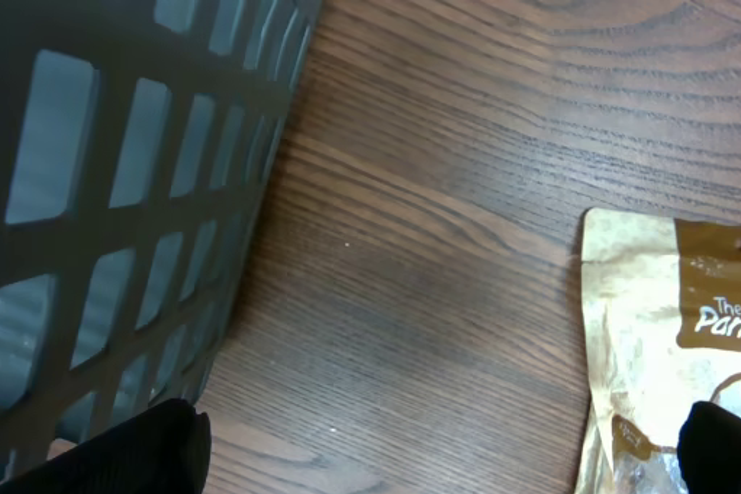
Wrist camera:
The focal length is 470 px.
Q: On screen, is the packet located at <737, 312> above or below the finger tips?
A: Above
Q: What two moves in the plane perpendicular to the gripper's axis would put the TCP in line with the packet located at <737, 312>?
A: 15.2 cm right and 5.1 cm down
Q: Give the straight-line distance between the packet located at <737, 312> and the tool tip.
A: Roughly 20.3 cm
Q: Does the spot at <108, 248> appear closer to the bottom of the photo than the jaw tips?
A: No
